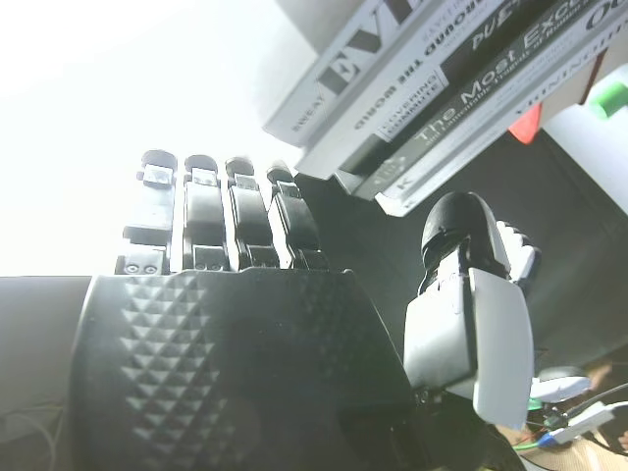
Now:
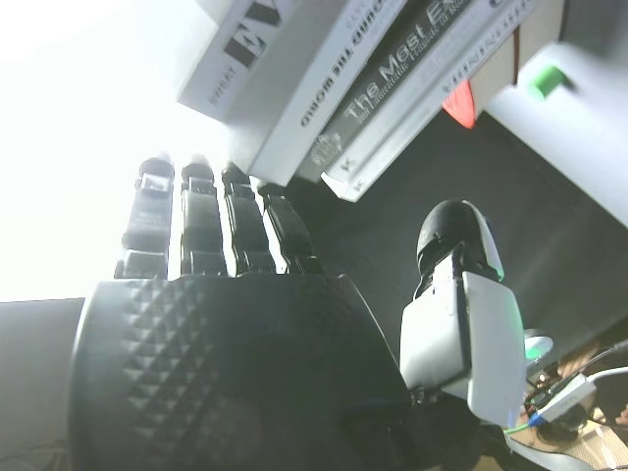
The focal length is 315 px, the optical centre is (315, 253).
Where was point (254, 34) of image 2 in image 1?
[351, 62]
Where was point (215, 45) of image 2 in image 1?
[311, 75]
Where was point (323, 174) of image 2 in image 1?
[379, 193]
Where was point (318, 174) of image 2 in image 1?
[374, 193]
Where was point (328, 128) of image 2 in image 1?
[395, 150]
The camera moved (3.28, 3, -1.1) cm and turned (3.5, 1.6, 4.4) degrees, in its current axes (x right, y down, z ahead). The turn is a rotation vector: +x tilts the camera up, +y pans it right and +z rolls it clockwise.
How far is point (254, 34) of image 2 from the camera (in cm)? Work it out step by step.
In image 1: (351, 62)
Lens distortion: too large to triangulate
Depth by eye ~ 13.9 cm
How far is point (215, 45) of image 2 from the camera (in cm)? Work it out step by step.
In image 1: (311, 75)
Lens distortion: too large to triangulate
Depth by eye ~ 13.4 cm
